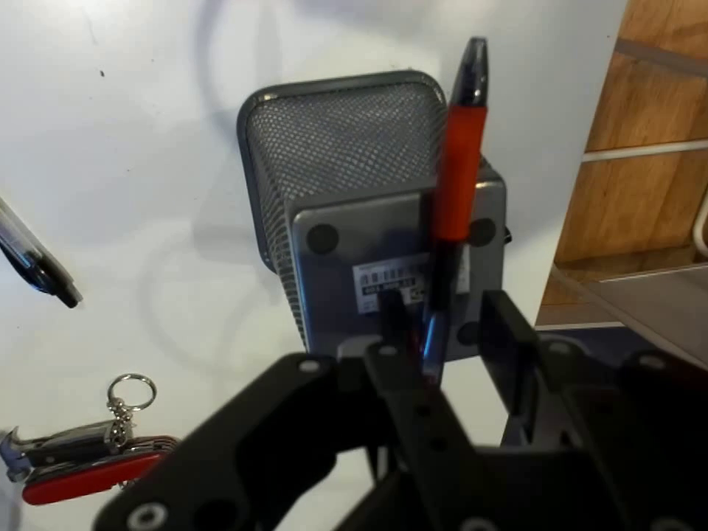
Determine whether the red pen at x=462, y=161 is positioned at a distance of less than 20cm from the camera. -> yep
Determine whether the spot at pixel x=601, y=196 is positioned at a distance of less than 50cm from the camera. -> nope
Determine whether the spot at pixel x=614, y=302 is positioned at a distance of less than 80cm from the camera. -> nope
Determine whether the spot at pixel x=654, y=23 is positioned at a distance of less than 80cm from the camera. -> nope
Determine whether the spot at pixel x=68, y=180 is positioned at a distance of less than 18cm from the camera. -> nope
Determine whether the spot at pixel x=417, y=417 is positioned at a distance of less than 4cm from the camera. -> nope
